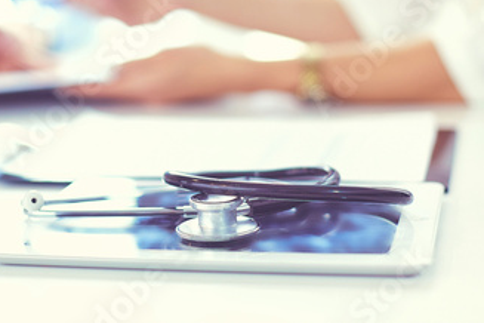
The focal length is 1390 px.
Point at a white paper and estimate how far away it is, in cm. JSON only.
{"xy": [234, 145], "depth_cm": 100.9}
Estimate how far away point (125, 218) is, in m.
0.790
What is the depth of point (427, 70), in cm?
128.5
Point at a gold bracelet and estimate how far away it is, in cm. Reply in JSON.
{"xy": [313, 76], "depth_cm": 131.0}
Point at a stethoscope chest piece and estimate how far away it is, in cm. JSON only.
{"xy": [218, 220], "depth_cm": 73.6}
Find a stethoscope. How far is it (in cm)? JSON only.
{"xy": [230, 200], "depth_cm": 73.5}
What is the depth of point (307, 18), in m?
1.538
